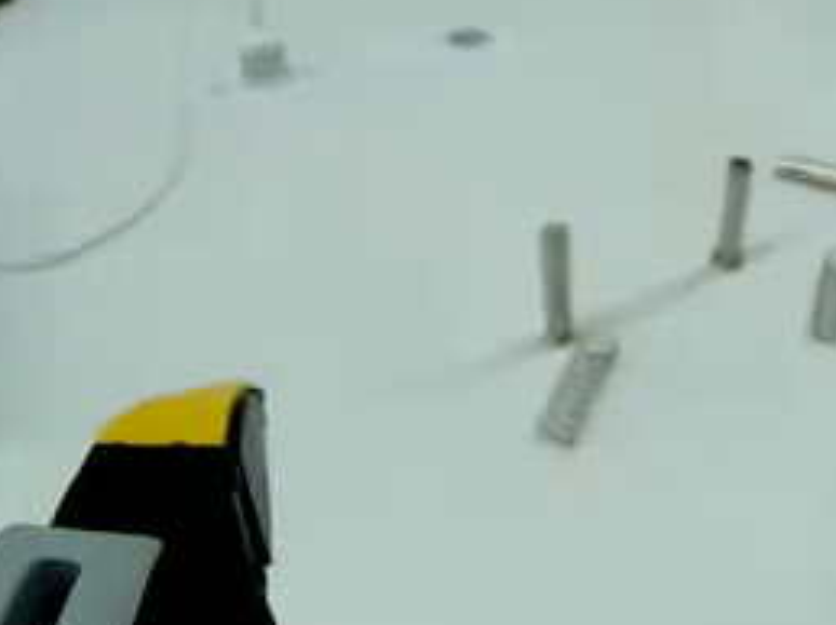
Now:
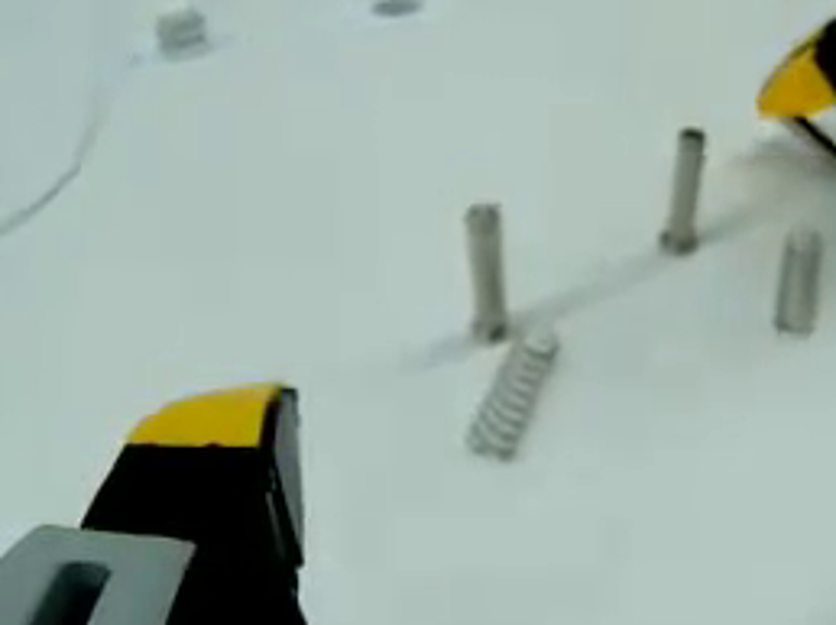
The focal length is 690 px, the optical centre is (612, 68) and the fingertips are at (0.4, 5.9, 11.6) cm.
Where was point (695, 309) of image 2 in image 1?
[741, 318]
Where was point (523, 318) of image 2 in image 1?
[586, 324]
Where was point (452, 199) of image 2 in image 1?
[523, 219]
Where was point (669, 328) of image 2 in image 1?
[718, 335]
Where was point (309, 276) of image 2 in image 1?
[390, 289]
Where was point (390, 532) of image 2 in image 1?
[461, 514]
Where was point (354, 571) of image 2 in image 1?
[427, 549]
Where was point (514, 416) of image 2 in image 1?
[576, 411]
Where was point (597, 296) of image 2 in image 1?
[654, 305]
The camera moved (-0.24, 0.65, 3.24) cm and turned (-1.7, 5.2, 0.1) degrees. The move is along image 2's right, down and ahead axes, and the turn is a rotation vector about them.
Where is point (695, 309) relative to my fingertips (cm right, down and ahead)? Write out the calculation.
In image 1: (741, 318)
Lens distortion: too large to triangulate
Depth ≈ 26.2 cm
Right of the camera ≈ 3.3 cm
Down from the camera ≈ 9.6 cm
Offset = (right, down, depth) - fingertips = (3.3, 9.6, 26.2) - (0.4, 5.9, 11.6) = (2.9, 3.7, 14.6) cm
Between the fingers? no
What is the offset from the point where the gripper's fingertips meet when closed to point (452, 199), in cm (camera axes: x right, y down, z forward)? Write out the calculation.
In image 1: (523, 219)
Lens distortion: small
Without the rotation = (523, 219) rotated by (1.7, -5.2, -0.1) degrees = (459, 200)
Disparity in x = 459 - 452 = 7 px, too small to triangulate
Depth ≈ 31.6 cm
Right of the camera ≈ -7.6 cm
Down from the camera ≈ 6.2 cm
Offset = (right, down, depth) - fingertips = (-7.6, 6.2, 31.6) - (0.4, 5.9, 11.6) = (-8.0, 0.3, 20.0) cm
Between the fingers? no
